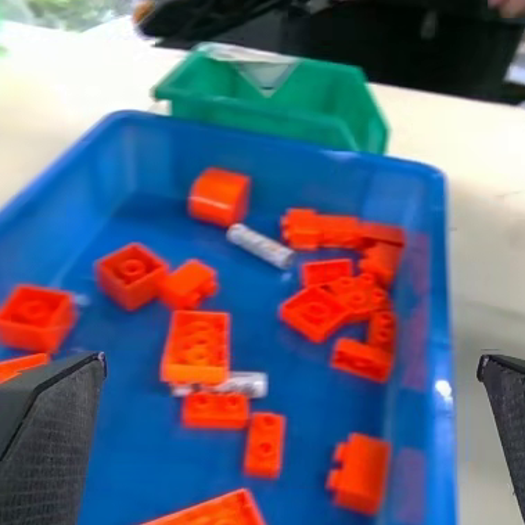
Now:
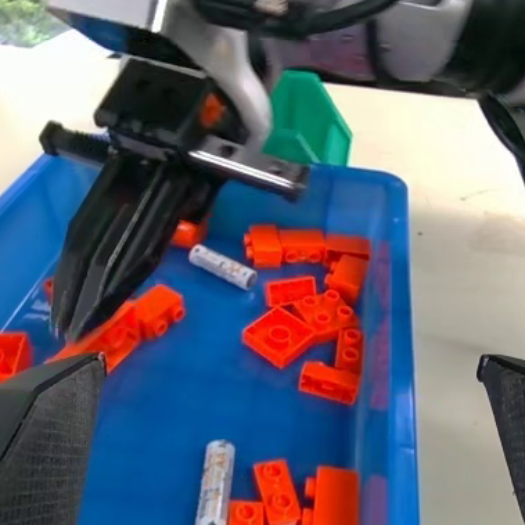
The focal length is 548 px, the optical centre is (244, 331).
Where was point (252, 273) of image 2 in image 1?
[291, 253]
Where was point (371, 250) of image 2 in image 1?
[406, 238]
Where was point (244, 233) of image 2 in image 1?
[281, 216]
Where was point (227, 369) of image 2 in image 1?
[263, 340]
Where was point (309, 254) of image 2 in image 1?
[345, 239]
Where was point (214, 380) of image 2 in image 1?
[249, 350]
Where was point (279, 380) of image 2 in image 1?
[314, 353]
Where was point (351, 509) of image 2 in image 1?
[381, 475]
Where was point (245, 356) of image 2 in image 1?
[281, 330]
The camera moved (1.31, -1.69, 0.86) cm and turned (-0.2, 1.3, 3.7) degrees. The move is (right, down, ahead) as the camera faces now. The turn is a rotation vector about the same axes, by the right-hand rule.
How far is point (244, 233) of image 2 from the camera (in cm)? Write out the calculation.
In image 1: (281, 216)
Lens distortion: small
Without the rotation = (281, 216) rotated by (0.2, -1.3, -3.7) degrees = (261, 212)
Shift in y = 212 − 233 = -21 px
Pixels from centre = 212 − 331 = -119 px
Depth = (focal length × move down − pixels from centre × move ahead) ÷ shift = (548 × (-1.69) − (-119) × 0.86) ÷ (-21) = (-926.12 − (-102.34)) ÷ (-21) = -823.78 ÷ (-21) = 39.2 cm
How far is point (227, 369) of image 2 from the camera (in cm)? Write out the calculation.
In image 1: (263, 340)
Lens distortion: small
Without the rotation = (263, 340) rotated by (0.2, -1.3, -3.7) degrees = (251, 337)
Shift in y = 337 − 369 = -32 px
Pixels from centre = 337 − 331 = 6 px
Depth = (focal length × move down − pixels from centre × move ahead) ÷ shift = (548 × (-1.69) − 6 × 0.86) ÷ (-32) = (-926.12 − 5.16) ÷ (-32) = -931.28 ÷ (-32) = 29.1 cm
